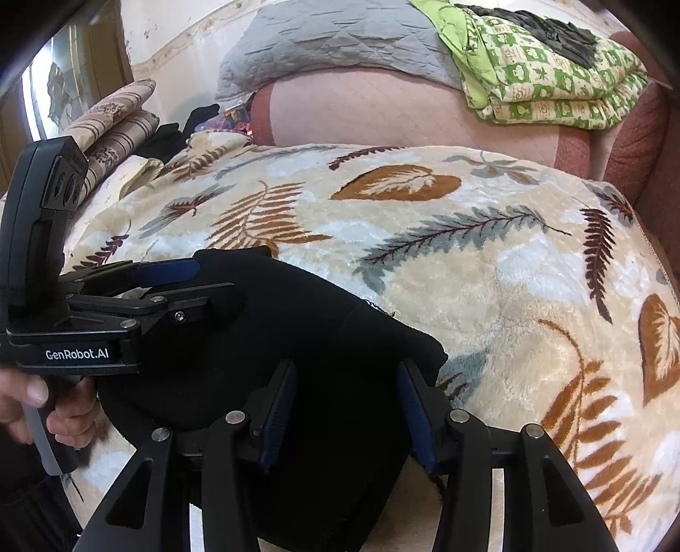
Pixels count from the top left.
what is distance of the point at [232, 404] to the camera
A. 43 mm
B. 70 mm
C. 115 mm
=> C. 115 mm
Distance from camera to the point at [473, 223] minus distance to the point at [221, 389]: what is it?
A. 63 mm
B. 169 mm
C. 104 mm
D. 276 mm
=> C. 104 mm
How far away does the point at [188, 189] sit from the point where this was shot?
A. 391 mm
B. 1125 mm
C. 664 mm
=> A. 391 mm
